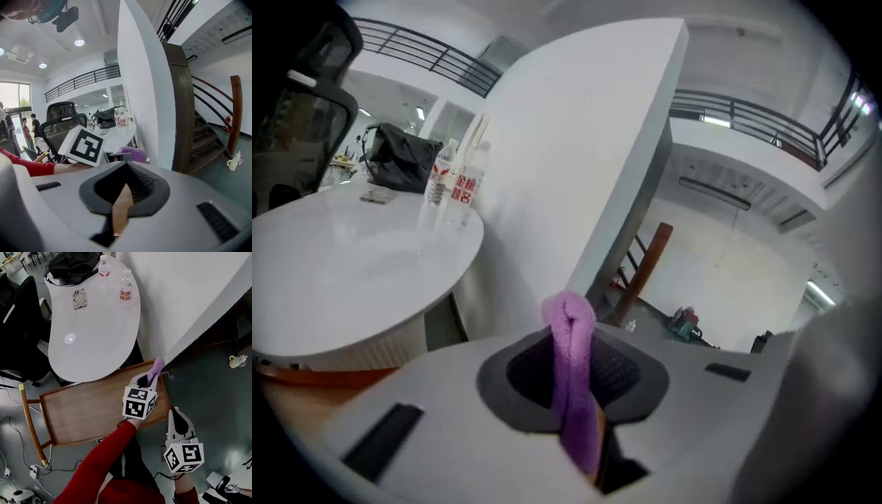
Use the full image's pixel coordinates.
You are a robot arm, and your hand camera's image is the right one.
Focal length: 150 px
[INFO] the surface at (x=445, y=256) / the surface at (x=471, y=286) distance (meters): 0.515
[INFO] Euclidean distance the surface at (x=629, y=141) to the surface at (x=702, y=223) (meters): 2.910
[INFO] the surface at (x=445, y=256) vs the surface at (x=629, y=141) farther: surface at (x=629, y=141)
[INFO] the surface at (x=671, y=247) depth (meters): 2.346
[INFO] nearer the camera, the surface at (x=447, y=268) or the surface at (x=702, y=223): surface at (x=447, y=268)
